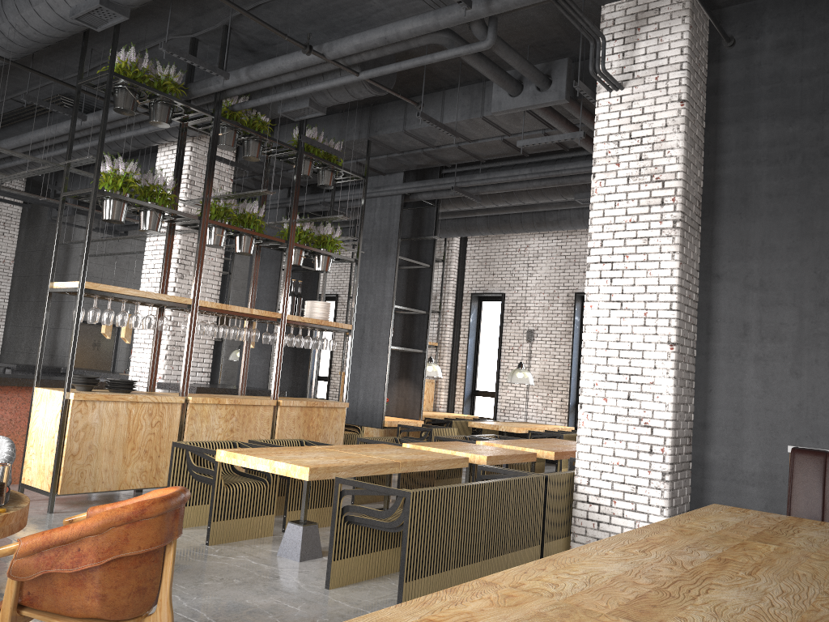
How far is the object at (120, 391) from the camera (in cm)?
698.8
